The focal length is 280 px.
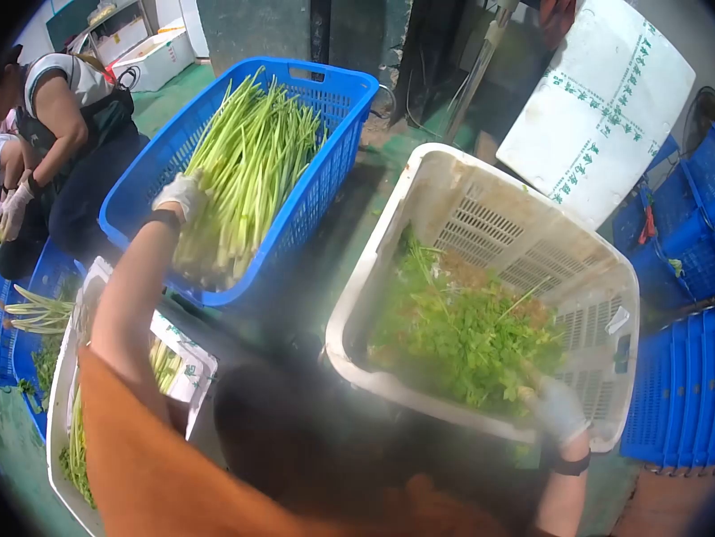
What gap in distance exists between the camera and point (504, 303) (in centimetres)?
72.0

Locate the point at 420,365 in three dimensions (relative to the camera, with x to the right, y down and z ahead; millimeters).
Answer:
(152, 239, 634)

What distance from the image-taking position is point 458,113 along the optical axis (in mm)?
674

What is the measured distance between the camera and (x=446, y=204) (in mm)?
628

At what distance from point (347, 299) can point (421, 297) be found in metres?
0.407

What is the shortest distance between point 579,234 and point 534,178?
0.786 ft

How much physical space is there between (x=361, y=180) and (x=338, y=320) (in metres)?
0.649

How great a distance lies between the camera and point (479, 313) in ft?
2.389

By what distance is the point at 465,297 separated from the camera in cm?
71.9

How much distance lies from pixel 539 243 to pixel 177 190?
0.772 metres

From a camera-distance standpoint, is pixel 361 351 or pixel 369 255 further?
pixel 361 351

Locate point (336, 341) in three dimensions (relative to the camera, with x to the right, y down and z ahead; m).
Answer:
(-0.029, 0.097, 0.358)

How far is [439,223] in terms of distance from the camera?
699 millimetres

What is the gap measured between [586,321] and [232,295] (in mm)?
870

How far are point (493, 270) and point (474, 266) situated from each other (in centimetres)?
6.4

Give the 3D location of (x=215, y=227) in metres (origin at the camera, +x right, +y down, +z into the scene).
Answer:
(-0.251, -0.072, 0.436)

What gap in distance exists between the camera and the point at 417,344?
659mm

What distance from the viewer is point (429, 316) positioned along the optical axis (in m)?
0.705

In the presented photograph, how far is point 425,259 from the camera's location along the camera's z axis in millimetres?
787
